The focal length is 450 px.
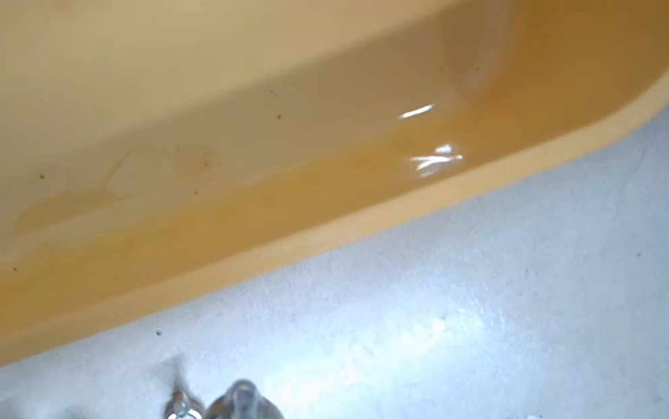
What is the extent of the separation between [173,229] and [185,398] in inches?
2.28

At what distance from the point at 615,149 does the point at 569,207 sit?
24mm

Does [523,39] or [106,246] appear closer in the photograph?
[106,246]

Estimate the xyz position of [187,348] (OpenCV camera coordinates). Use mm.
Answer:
(-53, 46, 151)

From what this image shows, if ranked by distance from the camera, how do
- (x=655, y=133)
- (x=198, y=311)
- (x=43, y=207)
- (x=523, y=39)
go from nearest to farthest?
(x=43, y=207) → (x=198, y=311) → (x=523, y=39) → (x=655, y=133)

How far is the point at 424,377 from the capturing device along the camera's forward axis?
176 mm

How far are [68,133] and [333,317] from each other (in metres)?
0.107

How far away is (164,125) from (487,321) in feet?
0.445

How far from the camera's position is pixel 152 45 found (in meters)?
0.141

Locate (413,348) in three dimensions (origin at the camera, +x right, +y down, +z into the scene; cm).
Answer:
(2.8, 4.9, 17.4)

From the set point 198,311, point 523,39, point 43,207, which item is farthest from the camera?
point 523,39

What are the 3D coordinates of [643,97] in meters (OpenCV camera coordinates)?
(0.064, -0.021, 0.117)

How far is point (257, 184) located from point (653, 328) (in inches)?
6.59

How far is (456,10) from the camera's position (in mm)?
169

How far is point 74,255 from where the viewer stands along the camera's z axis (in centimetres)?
13.2

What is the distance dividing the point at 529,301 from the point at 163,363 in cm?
14.0

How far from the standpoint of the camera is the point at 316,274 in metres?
0.163

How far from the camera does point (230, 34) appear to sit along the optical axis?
14.8cm

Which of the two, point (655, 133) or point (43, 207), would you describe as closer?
point (43, 207)

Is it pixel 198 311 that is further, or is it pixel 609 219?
pixel 609 219

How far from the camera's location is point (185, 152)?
14.4 centimetres

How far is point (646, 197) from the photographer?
7.78 inches

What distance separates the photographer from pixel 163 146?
0.142 metres
